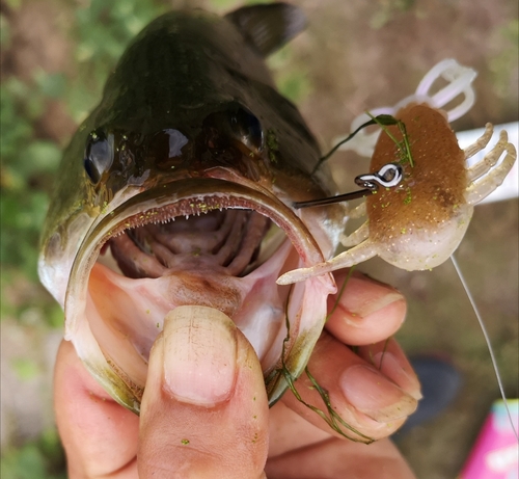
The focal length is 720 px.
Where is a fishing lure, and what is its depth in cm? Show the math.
Pixel: (422, 185)
Endpoints: (290, 283), (474, 73)
Apparent size = √((474 - 290)² + (283 - 73)²) = 279 px
Real size ≈ 5.0 cm
Distance = focal length × real size / apparent size = 720 × 5.0 / 279 = 12.9 cm
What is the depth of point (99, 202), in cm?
14.6
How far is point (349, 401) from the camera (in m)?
0.168
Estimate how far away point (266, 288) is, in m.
0.154
